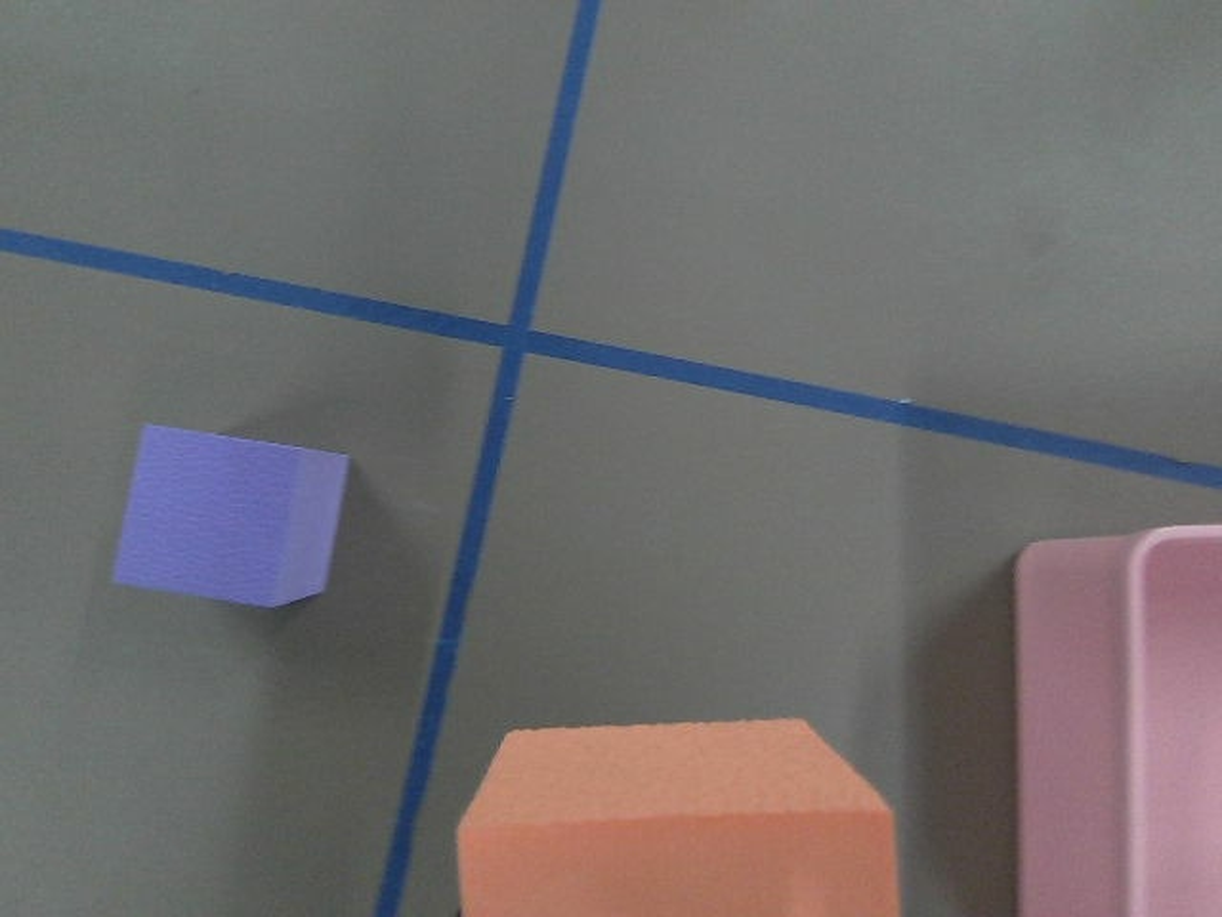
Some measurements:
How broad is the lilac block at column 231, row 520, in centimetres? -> Approx. 8.0 cm
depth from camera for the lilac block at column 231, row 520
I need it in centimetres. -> Approx. 33.1 cm
